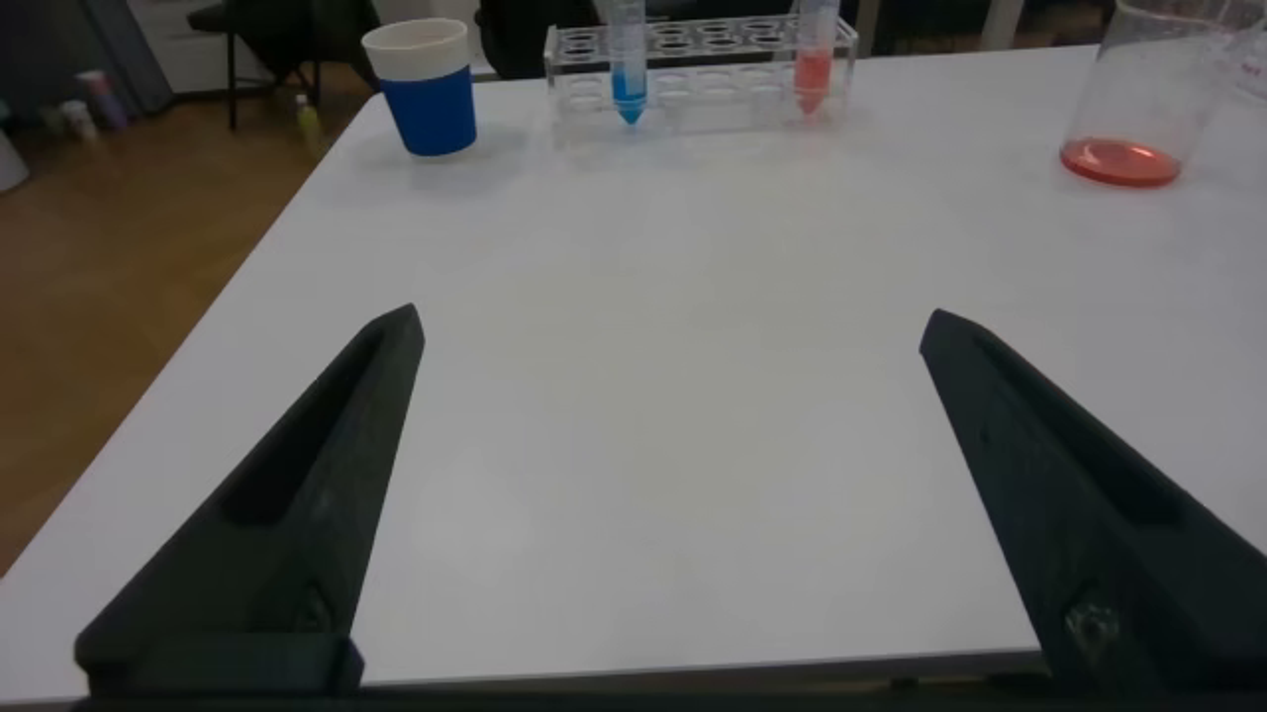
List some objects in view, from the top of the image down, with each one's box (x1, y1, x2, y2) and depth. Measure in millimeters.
clear beaker: [1059, 0, 1265, 188]; 376 mm
tube with blue liquid: [608, 0, 647, 127]; 476 mm
tube with red liquid: [794, 0, 839, 115]; 484 mm
clear test tube rack: [544, 14, 857, 142]; 578 mm
blue and white cup: [362, 18, 477, 156]; 454 mm
small bottle: [77, 69, 129, 131]; 2450 mm
small bottle: [295, 95, 327, 158]; 2153 mm
small bottle: [59, 99, 99, 142]; 2487 mm

